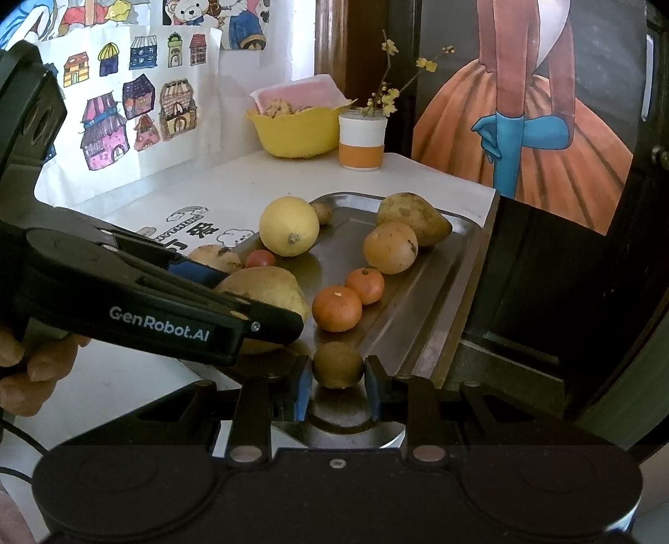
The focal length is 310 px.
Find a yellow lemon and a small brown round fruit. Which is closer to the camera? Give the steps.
Yellow lemon: at (288, 226), depth ~ 26.5 cm
Small brown round fruit: at (337, 364), depth ~ 14.1 cm
Compare the depths: 14.1 < 26.5
Closer to the camera: small brown round fruit
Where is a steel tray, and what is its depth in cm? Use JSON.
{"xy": [455, 276], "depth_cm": 26.1}
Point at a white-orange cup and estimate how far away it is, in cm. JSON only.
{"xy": [361, 140], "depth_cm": 48.4}
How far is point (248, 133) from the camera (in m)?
0.588
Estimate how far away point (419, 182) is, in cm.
48.4
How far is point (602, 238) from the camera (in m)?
0.613
